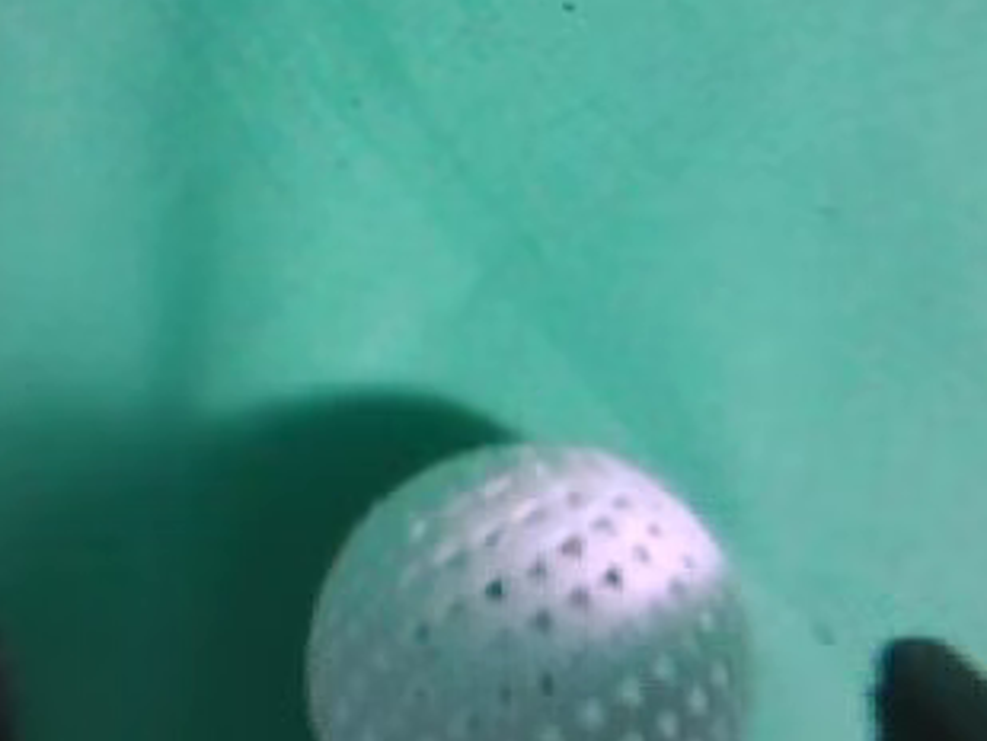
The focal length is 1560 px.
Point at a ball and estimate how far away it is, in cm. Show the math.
Location: (531, 675)
Opposite edges: (308, 670), (749, 670)
Span in the image = 749 − 308 = 441 px
Real span ≈ 4.1 cm
Distance from the camera = focal length × real span ÷ span in the image = 1560 × 4.1 ÷ 441 = 14.5 cm
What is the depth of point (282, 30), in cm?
17.5
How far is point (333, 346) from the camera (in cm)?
17.3
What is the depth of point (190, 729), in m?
0.173
